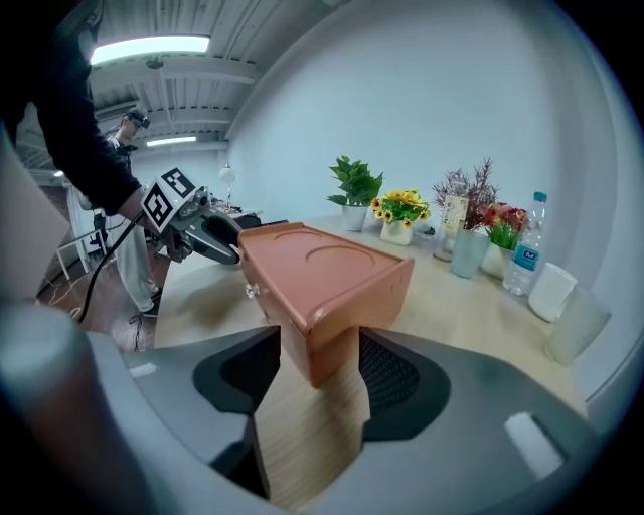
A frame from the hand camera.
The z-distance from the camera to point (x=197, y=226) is 20.3 centimeters.
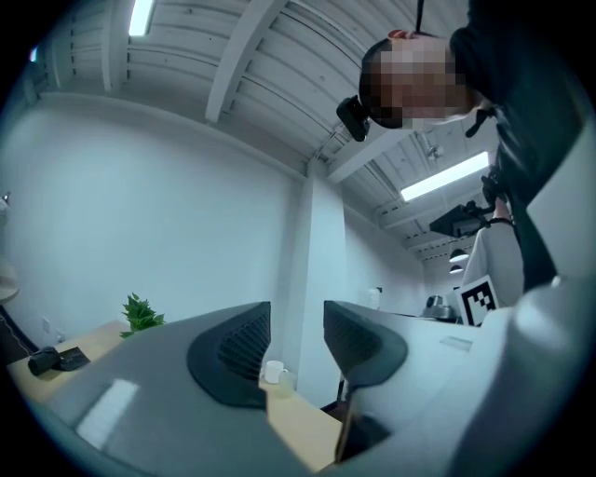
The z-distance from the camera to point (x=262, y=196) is 134.1 centimeters.
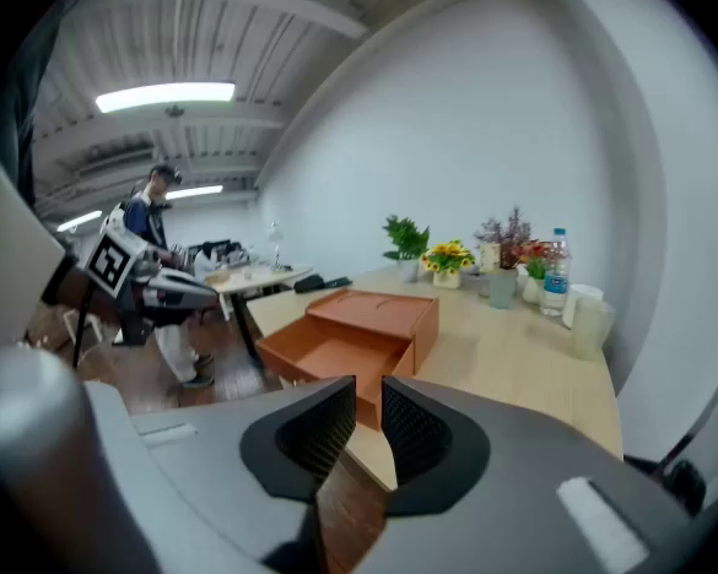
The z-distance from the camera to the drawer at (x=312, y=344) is 39.5 centimeters.
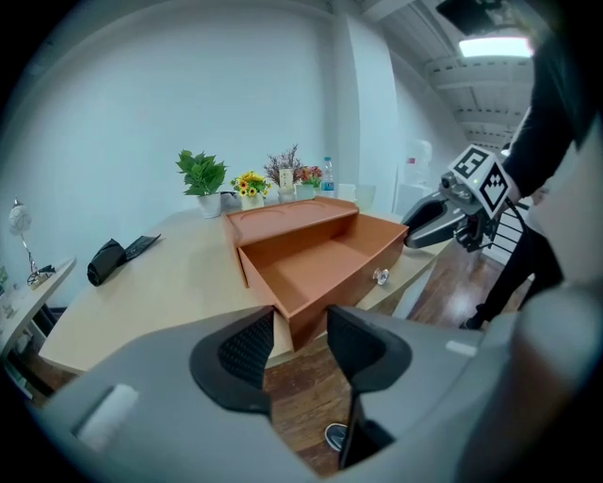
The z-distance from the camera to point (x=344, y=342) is 7.5 centimeters.
